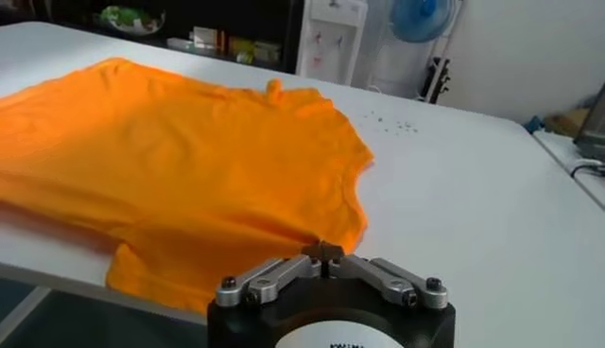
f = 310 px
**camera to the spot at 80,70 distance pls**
57.7 centimeters

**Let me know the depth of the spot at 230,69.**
70.4 centimeters

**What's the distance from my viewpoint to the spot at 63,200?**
31.8 centimeters

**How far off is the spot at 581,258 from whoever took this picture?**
37.3 centimeters

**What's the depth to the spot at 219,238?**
30.5 centimeters

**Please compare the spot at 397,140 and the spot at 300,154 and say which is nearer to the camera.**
The spot at 300,154

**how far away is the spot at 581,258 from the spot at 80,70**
84.0 centimeters

